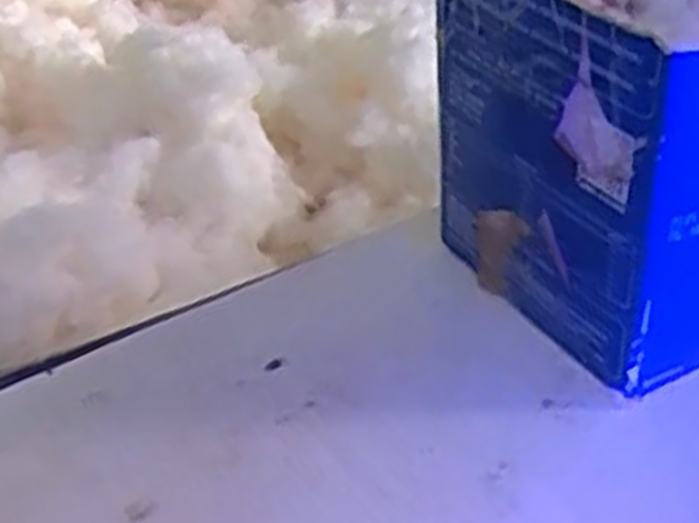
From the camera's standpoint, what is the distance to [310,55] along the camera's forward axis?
1116 mm

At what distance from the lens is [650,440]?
480mm

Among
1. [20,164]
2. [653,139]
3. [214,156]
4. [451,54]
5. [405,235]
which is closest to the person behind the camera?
[653,139]

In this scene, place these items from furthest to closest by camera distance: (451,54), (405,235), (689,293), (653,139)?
(405,235) > (451,54) > (689,293) > (653,139)

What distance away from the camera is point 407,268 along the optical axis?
23.55 inches

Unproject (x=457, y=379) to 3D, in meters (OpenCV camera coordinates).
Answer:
(0.054, 0.059, 0.526)

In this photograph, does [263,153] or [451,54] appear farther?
[263,153]

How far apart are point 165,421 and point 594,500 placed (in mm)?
207

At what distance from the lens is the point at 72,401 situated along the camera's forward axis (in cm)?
53.2

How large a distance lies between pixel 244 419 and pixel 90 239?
336 millimetres

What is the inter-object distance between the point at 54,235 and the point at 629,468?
49.8cm

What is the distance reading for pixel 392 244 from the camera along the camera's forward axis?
24.51 inches

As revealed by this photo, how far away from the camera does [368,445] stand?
49.1cm

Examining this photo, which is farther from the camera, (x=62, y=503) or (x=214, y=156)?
(x=214, y=156)

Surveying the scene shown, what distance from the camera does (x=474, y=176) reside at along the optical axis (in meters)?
0.555

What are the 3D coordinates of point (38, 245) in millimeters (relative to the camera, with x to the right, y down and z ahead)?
(-230, -11, 813)

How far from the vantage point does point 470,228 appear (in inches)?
22.37

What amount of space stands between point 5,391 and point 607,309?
0.297 meters

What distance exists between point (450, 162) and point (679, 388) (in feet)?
0.563

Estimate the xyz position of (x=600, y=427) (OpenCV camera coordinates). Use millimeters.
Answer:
(119, 79, 492)

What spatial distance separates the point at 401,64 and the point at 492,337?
47.8 cm

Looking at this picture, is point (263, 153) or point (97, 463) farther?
point (263, 153)

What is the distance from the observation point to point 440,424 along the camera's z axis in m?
0.500
